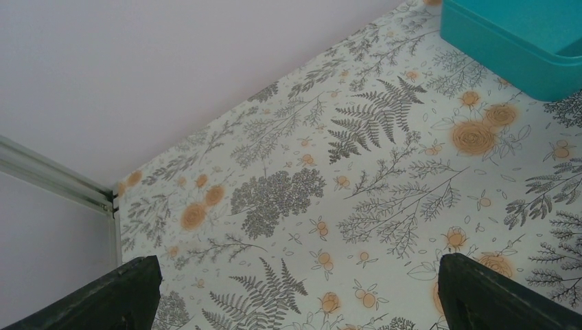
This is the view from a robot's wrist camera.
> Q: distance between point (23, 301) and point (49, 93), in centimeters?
approx 25.2 cm
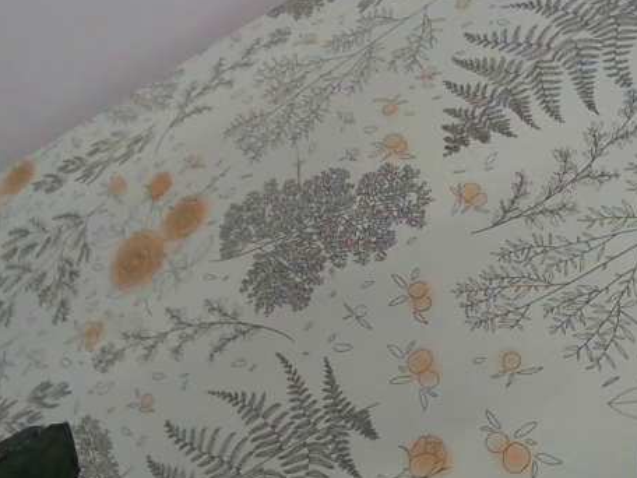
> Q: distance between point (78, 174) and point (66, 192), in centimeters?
approx 1.6 cm
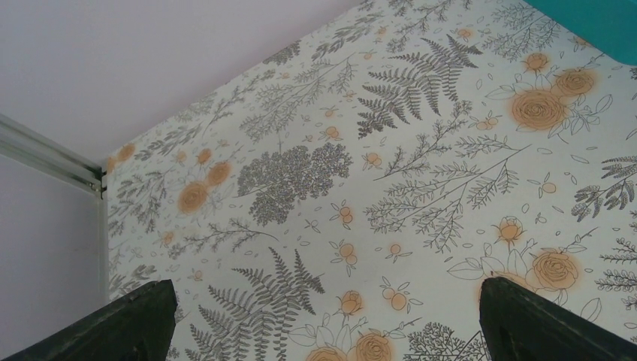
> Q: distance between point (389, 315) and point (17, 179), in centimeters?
approx 45.6 cm
